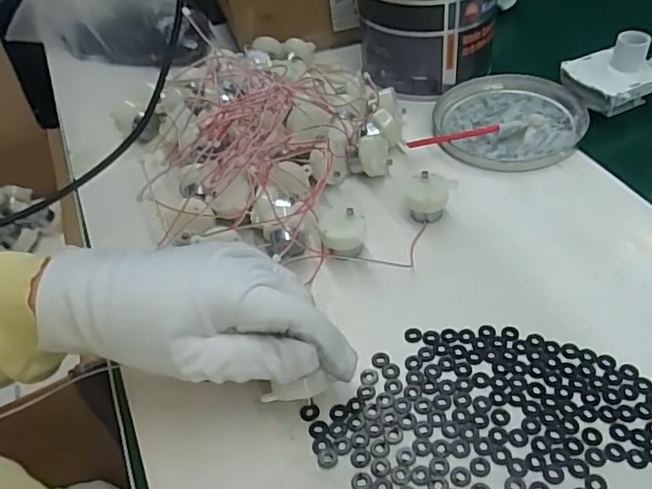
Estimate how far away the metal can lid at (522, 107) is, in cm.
47.0
